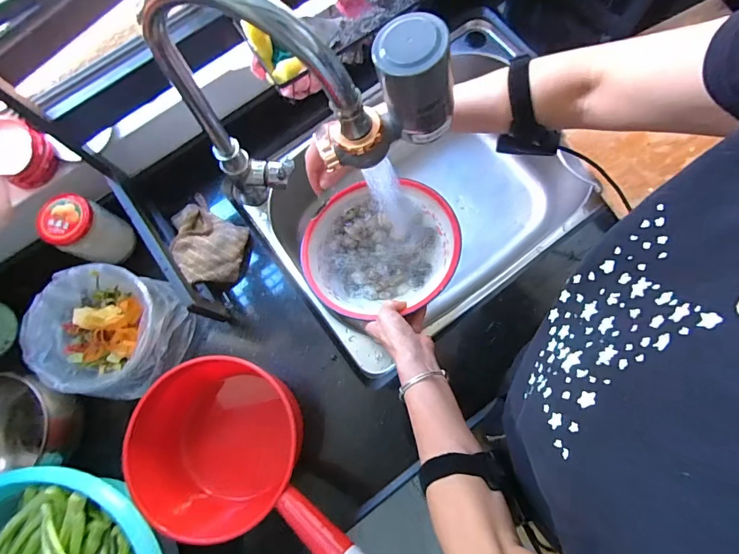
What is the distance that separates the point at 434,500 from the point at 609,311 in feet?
0.710

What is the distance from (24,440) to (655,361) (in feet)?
2.517

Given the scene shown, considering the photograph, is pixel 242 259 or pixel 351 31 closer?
pixel 351 31

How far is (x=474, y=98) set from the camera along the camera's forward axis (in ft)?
1.422

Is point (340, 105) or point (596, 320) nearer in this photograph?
point (596, 320)

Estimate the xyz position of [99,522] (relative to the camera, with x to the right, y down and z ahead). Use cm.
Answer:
(-31.5, 28.6, 47.2)

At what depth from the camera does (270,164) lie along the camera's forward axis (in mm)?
614

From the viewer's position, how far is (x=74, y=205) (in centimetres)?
54.2

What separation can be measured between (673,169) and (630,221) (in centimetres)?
44.1

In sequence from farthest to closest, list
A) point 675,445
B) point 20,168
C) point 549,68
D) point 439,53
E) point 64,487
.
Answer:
1. point 20,168
2. point 64,487
3. point 549,68
4. point 439,53
5. point 675,445

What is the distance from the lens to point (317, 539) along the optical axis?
41.9 cm

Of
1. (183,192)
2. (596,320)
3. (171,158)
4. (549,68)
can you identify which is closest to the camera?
(596,320)

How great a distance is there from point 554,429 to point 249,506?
1.231 ft

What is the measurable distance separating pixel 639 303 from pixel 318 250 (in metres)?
0.449

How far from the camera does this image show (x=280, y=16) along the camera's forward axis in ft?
0.963

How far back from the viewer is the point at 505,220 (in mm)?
857

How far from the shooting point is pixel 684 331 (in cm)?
20.6

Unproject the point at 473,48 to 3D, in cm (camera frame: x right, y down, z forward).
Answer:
(19.9, -43.5, 77.0)

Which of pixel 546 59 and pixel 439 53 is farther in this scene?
pixel 546 59

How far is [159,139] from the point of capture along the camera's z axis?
0.587m

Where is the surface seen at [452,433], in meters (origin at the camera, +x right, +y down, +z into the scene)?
(0.082, 0.154, 0.397)

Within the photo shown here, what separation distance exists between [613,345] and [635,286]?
0.046 m

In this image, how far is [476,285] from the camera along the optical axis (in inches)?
30.48
